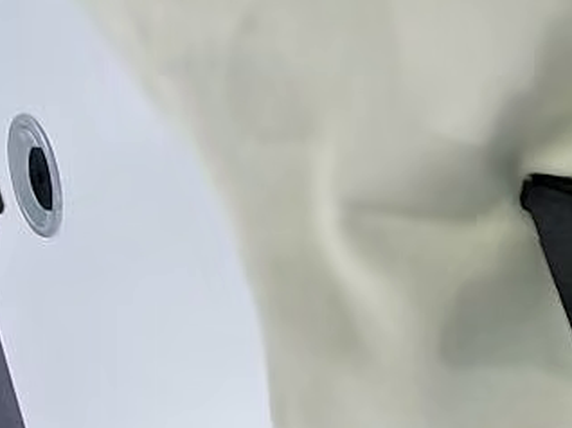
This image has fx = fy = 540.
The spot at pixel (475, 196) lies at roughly 97 millimetres from the camera.
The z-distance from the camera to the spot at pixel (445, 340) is 105 millimetres.
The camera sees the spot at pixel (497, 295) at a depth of 97 millimetres.
